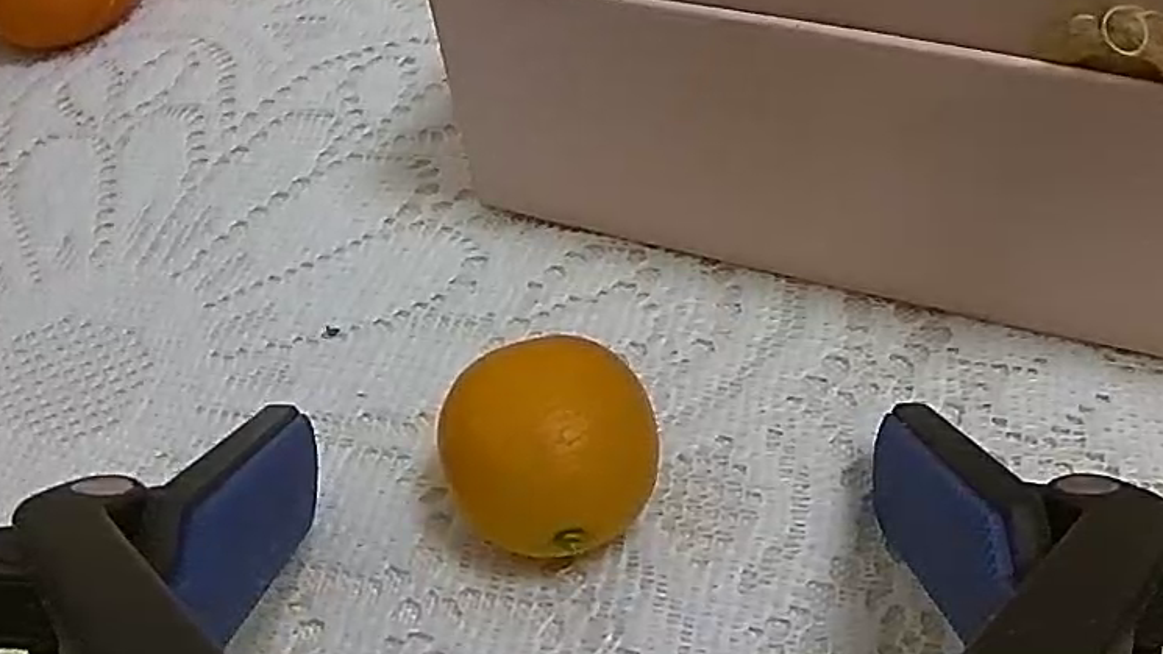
teleop here, will the small round orange fit between the pads at 2.8 in open?
A. Yes
B. No
A
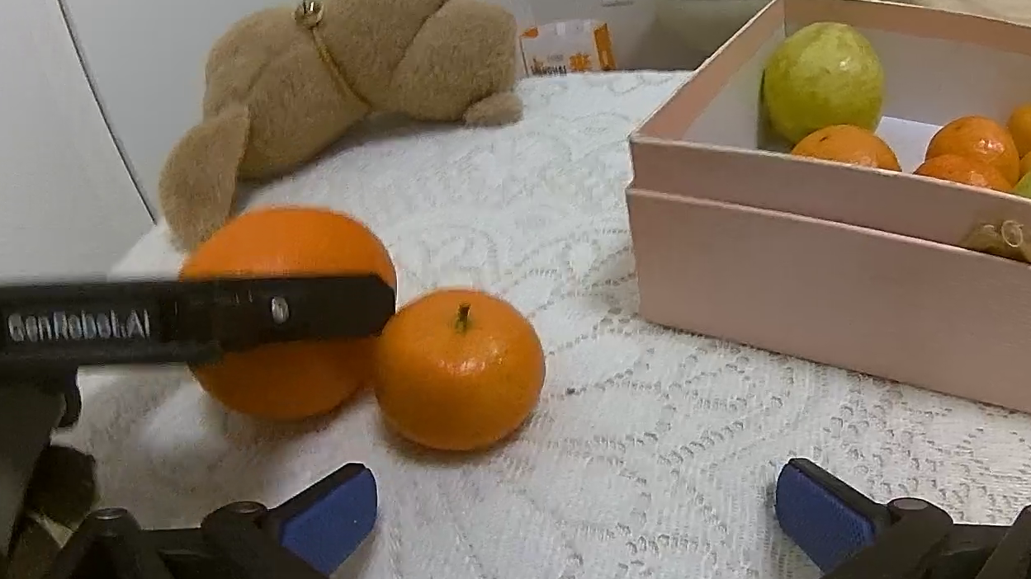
teleop here, will the smaller mandarin fit between the pads at 0.94 in open?
A. Yes
B. No
B
